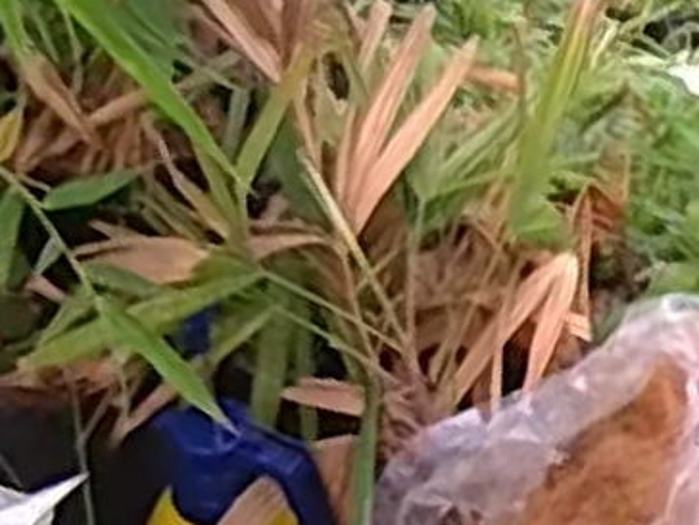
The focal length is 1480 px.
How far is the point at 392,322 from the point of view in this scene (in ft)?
3.365

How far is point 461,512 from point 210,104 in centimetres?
42.5

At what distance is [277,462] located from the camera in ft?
3.597

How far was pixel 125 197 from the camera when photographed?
116.1 cm

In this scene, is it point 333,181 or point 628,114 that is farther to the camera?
point 628,114

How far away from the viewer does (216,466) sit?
110.3 cm

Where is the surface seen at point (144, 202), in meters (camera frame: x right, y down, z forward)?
(-0.156, -0.046, 1.152)

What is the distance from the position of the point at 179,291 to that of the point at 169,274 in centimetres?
1.7

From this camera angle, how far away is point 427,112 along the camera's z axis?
1.013 m

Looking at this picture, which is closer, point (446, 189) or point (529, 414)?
point (529, 414)

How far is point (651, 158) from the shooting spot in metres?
1.507

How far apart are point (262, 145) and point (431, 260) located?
0.544 ft

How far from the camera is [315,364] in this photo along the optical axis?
1170mm

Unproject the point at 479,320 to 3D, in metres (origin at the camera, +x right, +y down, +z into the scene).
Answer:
(0.096, 0.043, 1.091)

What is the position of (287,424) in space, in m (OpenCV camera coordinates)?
(-0.049, 0.128, 1.188)

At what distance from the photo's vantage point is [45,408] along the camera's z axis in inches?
50.54

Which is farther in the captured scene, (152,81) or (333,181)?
(333,181)

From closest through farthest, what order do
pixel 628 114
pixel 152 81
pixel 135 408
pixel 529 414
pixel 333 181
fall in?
1. pixel 152 81
2. pixel 529 414
3. pixel 333 181
4. pixel 135 408
5. pixel 628 114

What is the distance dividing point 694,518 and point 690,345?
141mm

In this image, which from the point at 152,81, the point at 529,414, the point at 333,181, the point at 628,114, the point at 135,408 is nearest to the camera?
the point at 152,81

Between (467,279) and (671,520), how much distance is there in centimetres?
27.4

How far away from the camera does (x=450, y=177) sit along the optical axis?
3.423ft

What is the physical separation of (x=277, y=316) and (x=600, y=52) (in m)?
0.889
